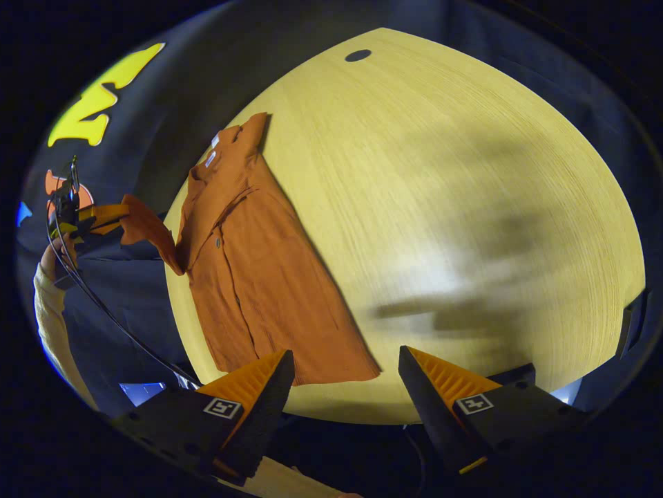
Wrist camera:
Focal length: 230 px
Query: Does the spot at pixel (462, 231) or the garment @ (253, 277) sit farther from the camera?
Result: the garment @ (253, 277)
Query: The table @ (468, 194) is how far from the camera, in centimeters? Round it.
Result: 17 cm
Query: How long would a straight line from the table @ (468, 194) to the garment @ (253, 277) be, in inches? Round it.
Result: 12 in
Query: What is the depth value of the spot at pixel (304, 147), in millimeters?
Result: 297 mm
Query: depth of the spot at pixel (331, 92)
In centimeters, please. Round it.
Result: 28 cm
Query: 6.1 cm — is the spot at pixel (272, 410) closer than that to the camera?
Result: no
